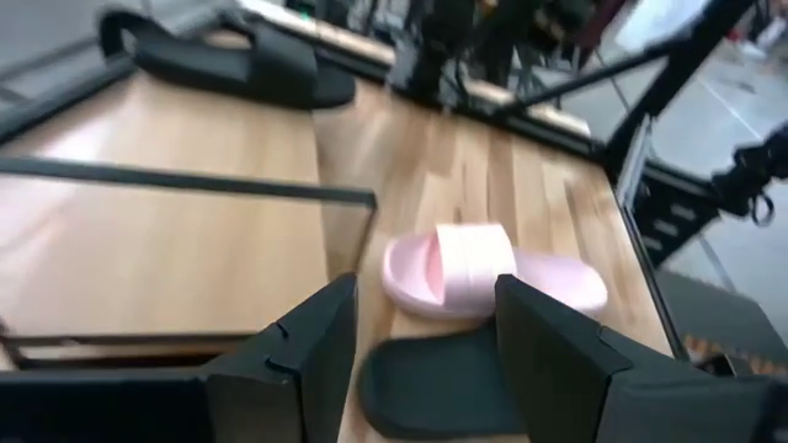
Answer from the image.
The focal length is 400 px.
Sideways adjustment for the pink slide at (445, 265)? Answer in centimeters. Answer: right 3.5 centimetres
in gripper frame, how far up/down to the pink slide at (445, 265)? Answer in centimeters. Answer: down 10.9 centimetres
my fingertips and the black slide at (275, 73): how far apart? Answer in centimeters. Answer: 43.0 centimetres
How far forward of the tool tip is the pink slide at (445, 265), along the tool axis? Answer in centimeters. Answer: 24.6 centimetres
